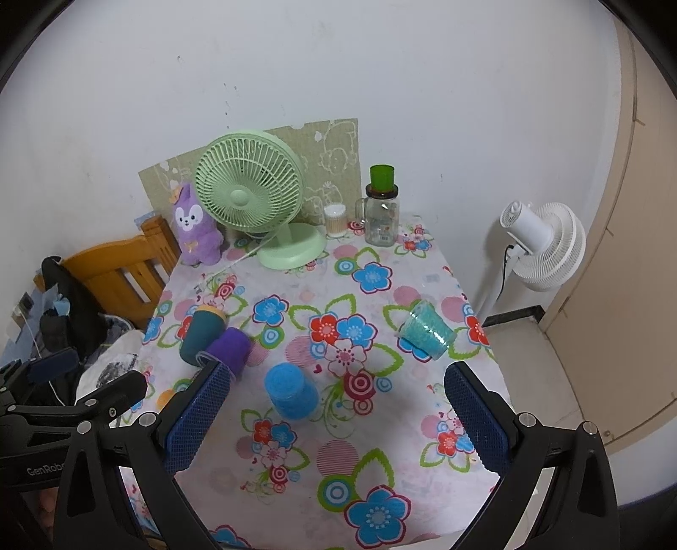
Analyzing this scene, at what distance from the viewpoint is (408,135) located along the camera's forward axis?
21.74 inches

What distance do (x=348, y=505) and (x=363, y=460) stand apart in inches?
2.76

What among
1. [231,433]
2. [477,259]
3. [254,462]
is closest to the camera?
[254,462]

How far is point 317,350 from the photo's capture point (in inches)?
17.29

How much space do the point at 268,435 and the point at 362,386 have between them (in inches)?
6.49

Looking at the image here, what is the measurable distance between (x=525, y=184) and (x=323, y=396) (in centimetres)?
87.0

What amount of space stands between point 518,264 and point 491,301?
7.47 inches

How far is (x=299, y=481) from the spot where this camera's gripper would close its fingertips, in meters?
0.283

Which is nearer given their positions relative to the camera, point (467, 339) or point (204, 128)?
point (467, 339)

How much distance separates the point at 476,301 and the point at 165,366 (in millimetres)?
1145

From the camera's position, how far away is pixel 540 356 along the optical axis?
3.490 ft

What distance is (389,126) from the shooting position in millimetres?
536

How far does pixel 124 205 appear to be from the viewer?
1.869 feet

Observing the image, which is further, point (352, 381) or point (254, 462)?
point (352, 381)

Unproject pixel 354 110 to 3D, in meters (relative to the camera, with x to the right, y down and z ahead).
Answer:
(0.042, -0.418, 0.503)

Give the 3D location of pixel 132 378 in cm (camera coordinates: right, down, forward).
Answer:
(-11.9, 5.2, 11.1)

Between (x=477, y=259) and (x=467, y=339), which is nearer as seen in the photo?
(x=467, y=339)

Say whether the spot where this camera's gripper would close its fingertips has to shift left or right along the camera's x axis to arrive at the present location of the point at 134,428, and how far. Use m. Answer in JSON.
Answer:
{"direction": "left", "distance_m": 0.070}

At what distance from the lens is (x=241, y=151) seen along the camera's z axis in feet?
1.188

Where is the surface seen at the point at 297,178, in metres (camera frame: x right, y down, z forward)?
(-0.067, -0.190, 0.417)

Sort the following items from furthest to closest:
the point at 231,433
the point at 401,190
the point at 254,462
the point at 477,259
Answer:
the point at 477,259 > the point at 401,190 > the point at 231,433 > the point at 254,462

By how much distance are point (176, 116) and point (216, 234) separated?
0.338 metres

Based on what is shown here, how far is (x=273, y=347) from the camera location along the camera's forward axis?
44.9 centimetres

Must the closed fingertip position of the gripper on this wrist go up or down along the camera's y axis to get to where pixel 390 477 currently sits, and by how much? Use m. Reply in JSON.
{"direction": "down", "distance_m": 0.217}

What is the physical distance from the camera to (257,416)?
1.180 feet

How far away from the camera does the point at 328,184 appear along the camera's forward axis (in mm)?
638

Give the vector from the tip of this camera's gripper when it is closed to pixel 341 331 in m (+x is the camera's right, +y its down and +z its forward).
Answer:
(0.008, 0.038, 0.333)
